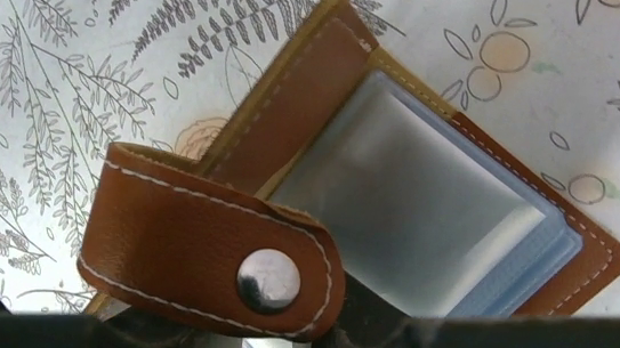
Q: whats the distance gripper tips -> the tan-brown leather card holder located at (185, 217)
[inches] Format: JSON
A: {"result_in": 2.9}
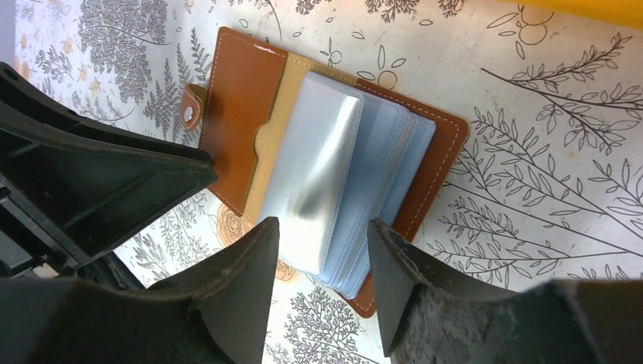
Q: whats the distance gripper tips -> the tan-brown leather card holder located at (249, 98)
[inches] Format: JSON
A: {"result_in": 3.7}
